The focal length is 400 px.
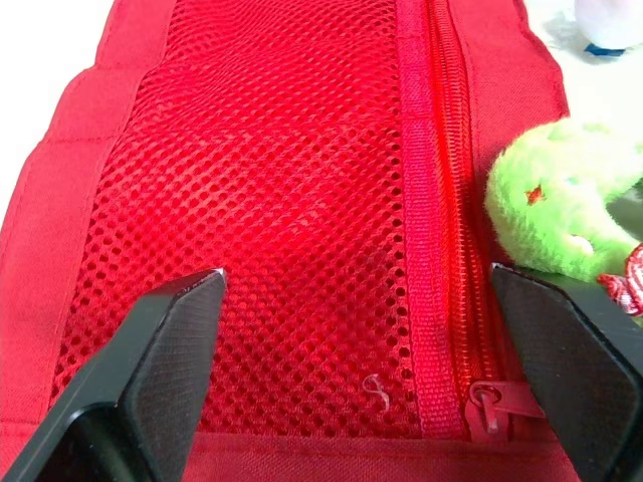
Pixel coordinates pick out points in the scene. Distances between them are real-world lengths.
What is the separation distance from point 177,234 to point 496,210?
90 mm

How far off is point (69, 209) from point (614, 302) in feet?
0.491

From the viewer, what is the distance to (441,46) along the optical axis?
13.6 centimetres

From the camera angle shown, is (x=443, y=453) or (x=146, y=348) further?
(x=443, y=453)

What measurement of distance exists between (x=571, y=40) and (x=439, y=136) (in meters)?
0.069

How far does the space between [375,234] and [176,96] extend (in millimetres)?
94

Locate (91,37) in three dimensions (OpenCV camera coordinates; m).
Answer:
(-0.112, -0.099, 0.191)

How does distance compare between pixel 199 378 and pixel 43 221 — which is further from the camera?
pixel 43 221

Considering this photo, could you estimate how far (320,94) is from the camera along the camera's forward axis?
0.445ft

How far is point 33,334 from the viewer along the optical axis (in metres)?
0.114

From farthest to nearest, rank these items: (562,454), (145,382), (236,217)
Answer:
(236,217) → (562,454) → (145,382)

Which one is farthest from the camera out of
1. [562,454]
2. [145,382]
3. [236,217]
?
[236,217]

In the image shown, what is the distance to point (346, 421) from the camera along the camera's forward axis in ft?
0.303

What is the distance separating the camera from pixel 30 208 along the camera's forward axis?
0.435 feet

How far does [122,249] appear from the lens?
12.1 cm

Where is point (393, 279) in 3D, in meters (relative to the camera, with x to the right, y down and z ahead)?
(0.018, 0.010, 0.103)

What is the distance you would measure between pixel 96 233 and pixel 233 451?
0.263 feet

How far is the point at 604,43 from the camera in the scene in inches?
5.19

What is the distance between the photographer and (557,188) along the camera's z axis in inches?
3.43

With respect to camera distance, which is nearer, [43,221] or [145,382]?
[145,382]

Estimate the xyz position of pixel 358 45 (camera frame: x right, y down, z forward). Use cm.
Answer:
(1.3, -7.2, 14.5)

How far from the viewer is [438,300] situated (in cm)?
9.9

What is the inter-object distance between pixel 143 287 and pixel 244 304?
32 mm
